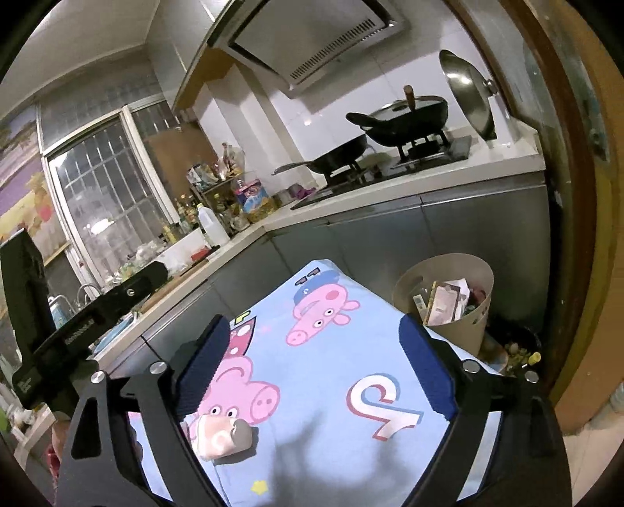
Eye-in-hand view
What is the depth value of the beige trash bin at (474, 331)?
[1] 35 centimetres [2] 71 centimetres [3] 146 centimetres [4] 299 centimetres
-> [1]
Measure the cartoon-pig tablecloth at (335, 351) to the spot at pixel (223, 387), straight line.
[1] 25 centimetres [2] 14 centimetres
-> [1]
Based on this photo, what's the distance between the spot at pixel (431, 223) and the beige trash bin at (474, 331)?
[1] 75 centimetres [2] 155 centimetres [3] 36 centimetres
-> [3]
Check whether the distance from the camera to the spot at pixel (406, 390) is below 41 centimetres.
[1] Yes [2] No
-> [1]
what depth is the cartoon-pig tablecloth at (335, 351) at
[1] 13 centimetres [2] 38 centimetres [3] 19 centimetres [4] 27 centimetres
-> [2]
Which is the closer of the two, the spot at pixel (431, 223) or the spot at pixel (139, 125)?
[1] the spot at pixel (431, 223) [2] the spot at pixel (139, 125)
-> [1]
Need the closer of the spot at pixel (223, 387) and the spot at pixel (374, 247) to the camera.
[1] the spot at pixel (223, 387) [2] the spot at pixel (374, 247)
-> [1]
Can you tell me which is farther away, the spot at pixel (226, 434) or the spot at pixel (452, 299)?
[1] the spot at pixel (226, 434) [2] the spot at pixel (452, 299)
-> [2]
